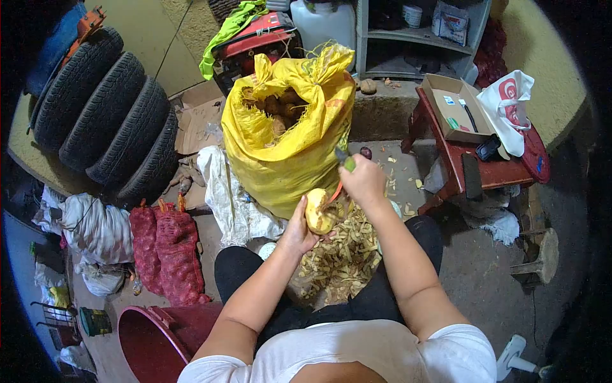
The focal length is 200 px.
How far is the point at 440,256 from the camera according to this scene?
754mm

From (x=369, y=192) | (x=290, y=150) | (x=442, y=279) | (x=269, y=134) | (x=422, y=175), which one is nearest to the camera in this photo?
(x=369, y=192)

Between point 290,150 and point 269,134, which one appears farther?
point 269,134

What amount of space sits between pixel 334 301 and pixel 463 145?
2.630 ft

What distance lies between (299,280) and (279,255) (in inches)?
20.70

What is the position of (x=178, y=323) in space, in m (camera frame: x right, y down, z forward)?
(-0.358, 0.368, 0.384)

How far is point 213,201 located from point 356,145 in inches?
29.49

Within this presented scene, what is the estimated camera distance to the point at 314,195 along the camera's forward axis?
0.404 meters

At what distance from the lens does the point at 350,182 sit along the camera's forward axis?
342 mm

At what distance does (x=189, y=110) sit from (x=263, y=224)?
0.982 metres

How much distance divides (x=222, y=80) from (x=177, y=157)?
0.593m

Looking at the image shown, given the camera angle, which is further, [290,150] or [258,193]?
[258,193]

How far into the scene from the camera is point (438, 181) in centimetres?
77.1

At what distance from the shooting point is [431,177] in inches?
32.06

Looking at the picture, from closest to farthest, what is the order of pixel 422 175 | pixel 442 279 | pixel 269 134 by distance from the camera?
pixel 269 134 → pixel 442 279 → pixel 422 175

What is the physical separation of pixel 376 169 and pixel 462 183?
14.33 inches

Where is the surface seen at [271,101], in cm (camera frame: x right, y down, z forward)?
(-11.9, -34.2, 66.0)

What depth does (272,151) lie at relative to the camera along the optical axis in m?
0.532

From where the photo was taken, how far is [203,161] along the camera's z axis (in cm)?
73.7

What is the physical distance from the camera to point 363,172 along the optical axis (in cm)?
33.6

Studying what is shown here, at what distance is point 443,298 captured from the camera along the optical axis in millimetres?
223

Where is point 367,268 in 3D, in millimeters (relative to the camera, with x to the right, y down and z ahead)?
(280, 323, 784)
